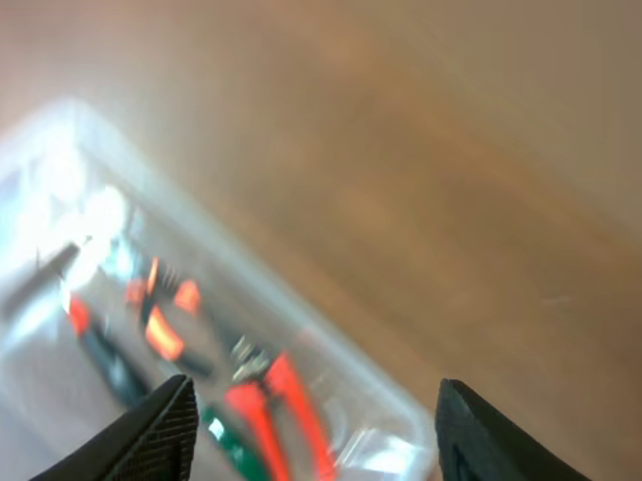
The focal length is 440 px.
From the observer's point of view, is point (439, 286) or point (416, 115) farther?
point (416, 115)

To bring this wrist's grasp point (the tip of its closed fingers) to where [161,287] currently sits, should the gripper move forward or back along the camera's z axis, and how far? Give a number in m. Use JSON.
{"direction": "forward", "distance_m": 0.258}

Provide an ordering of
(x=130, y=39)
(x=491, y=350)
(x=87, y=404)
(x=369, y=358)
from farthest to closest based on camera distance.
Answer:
(x=130, y=39) → (x=491, y=350) → (x=369, y=358) → (x=87, y=404)

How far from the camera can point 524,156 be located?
471 mm

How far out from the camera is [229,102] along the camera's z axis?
1.381 ft

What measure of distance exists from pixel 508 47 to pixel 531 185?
0.18 metres

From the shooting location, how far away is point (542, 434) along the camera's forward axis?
14.89 inches

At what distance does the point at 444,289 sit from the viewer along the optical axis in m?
0.40

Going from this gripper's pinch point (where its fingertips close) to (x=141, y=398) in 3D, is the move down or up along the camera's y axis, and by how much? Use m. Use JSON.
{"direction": "down", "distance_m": 0.085}

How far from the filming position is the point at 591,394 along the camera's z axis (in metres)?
0.40

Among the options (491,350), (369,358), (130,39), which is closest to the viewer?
(369,358)

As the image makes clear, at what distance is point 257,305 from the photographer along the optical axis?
364mm

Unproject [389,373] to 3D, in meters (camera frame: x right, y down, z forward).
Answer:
(0.058, 0.113, 0.369)

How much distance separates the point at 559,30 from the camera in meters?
0.54

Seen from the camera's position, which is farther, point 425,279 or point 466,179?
point 466,179

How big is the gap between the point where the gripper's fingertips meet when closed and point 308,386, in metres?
0.27

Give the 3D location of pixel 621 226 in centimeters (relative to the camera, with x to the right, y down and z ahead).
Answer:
(32.1, -1.5, 46.3)

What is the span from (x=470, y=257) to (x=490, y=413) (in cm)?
36.4

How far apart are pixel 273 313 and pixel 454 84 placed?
12.68 inches

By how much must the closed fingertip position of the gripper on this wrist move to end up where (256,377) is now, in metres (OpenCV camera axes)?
(-0.050, 0.075, 0.251)

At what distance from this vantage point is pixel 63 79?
1.290 ft

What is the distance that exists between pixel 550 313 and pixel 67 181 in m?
0.46

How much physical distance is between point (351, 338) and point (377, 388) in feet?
0.15

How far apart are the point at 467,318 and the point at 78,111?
400 mm

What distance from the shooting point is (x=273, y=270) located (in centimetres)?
37.6

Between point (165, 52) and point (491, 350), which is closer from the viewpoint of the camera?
point (491, 350)

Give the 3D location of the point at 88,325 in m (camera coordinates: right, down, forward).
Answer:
(-0.180, 0.066, 0.333)
